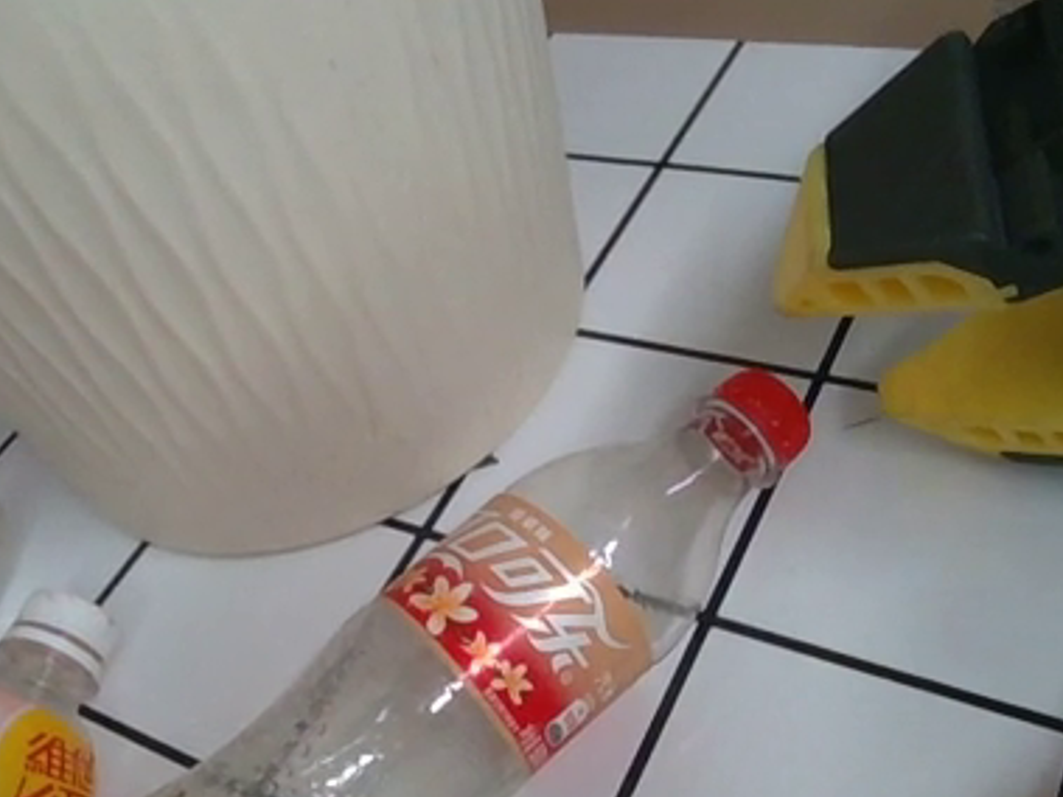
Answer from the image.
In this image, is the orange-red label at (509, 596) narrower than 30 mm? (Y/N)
N

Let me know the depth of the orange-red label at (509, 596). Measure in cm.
27.0

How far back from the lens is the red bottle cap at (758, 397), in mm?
310

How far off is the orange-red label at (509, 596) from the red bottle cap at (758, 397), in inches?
3.8

